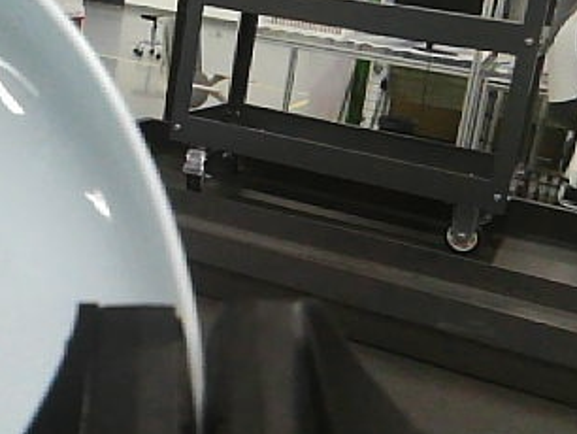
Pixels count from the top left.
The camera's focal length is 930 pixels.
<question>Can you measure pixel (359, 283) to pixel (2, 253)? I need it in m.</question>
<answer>The real-world distance between pixel (359, 283) and pixel (2, 253) is approximately 0.998 metres.</answer>
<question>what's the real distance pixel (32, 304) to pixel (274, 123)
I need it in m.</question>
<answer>The distance of pixel (32, 304) from pixel (274, 123) is about 2.104 metres.</answer>
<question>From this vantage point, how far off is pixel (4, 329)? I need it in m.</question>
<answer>The distance between the lens and pixel (4, 329) is 0.153 metres.</answer>
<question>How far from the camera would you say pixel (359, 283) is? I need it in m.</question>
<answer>The camera is separated from pixel (359, 283) by 1.139 metres.</answer>
